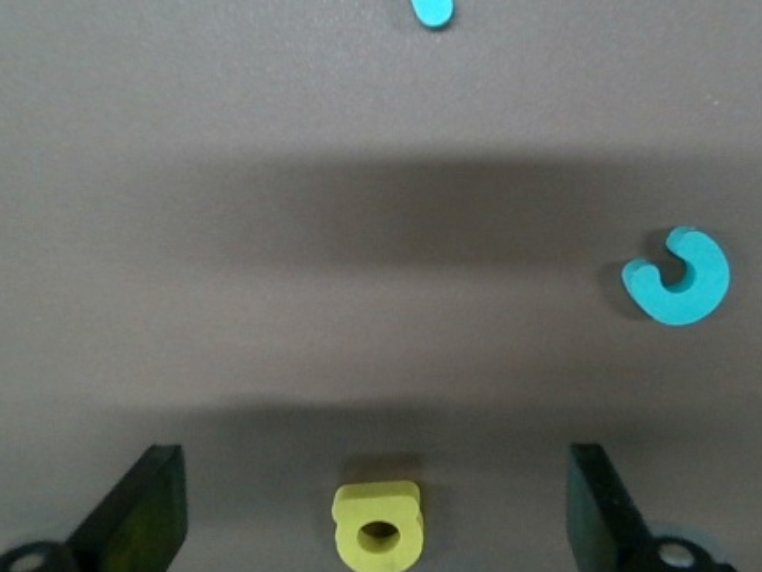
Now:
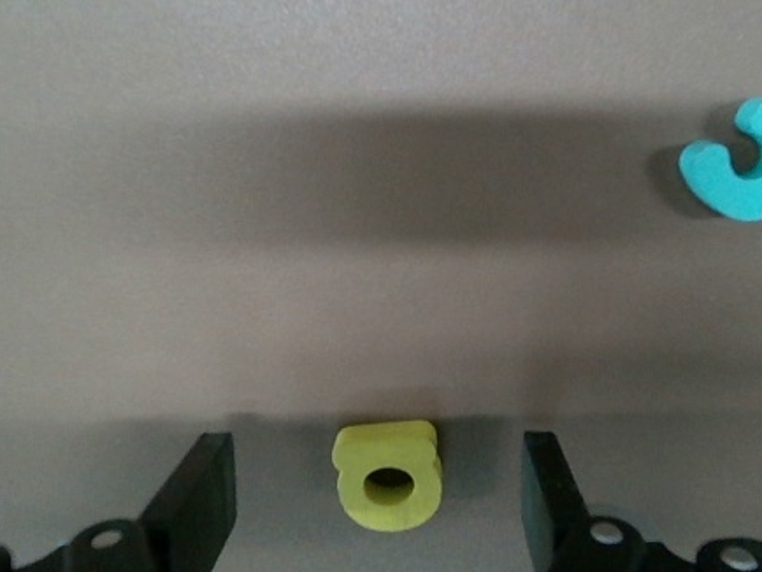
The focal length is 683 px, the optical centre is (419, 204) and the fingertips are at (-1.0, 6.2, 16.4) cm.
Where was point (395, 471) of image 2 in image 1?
[385, 524]
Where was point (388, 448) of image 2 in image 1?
[379, 504]
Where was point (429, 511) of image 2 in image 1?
[412, 558]
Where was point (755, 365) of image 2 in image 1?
[685, 439]
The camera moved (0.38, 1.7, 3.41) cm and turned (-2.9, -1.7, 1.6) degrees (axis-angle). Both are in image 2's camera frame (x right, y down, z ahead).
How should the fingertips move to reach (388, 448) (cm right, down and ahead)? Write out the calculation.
Same point in image 1: (379, 504)
Lens distortion: small
With the camera's turn undone = (379, 504) rotated by (2.9, 1.7, -1.6) degrees = (408, 464)
Parallax in x = 408 - 388 = 20 px
Pixels from centre = 408 - 419 = -11 px
Depth = (focal length · move right - pixels from centre · move ahead) / parallax = (683 · 0.38 - (-11) · 3.41) / 20 = (259.54 - (-37.51)) / 20 = 297.05 / 20 = 14.9 cm
Right of the camera = (x - centre x) · depth / focal length = (388 - 419) · 14.9 / 683 = -0.7 cm
Down from the camera = (y - centre y) · depth / focal length = (448 - 204) · 14.9 / 683 = 5.3 cm
Offset = (right, down, depth) - fingertips = (-0.7, 5.3, 14.9) - (-1.0, 6.2, 16.4) = (0.3, -0.9, -1.5) cm
Between the fingers? yes
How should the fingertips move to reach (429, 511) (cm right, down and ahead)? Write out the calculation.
Same point in image 1: (412, 558)
Lens distortion: small
With the camera's turn undone = (412, 558) rotated by (2.9, 1.7, -1.6) degrees = (441, 515)
Parallax in x = 441 - 429 = 12 px
Pixels from centre = 441 - 419 = 22 px
Depth = (focal length · move right - pixels from centre · move ahead) / parallax = (683 · 0.38 - 22 · 3.41) / 12 = (259.54 - 75.02) / 12 = 184.52 / 12 = 15.4 cm
Right of the camera = (x - centre x) · depth / focal length = (429 - 419) · 15.4 / 683 = 0.2 cm
Down from the camera = (y - centre y) · depth / focal length = (511 - 204) · 15.4 / 683 = 6.9 cm
Offset = (right, down, depth) - fingertips = (0.2, 6.9, 15.4) - (-1.0, 6.2, 16.4) = (1.2, 0.7, -1.0) cm
Between the fingers? yes
